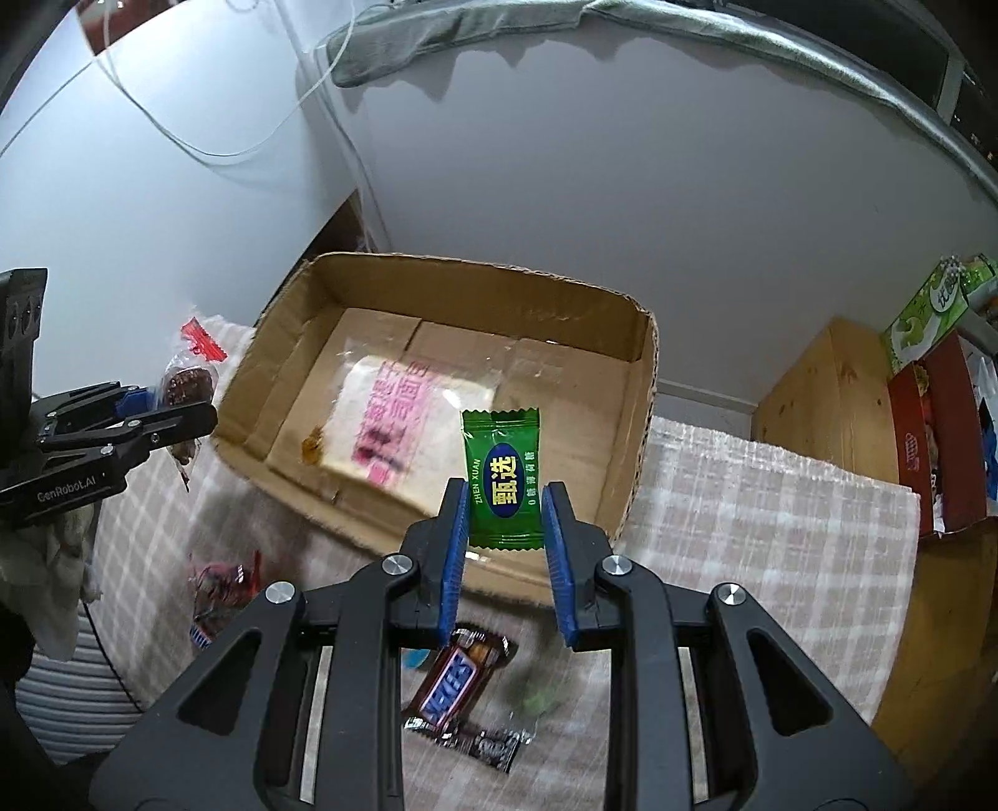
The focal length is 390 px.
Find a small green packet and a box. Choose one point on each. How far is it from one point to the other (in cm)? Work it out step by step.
Small green packet: at (500, 440), depth ≈ 11.9 cm
Box: at (580, 347), depth ≈ 25.7 cm
Difference in the image plane ≈ 7.1 cm
Depth difference = 25.7 − 11.9 = 13.8 cm
Total distance = √(difference in the image plane² + depth difference²) = √(7.1² + 13.8²) = 15.5 cm
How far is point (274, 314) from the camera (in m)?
0.249
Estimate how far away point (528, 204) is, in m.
0.600
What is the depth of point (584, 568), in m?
0.080
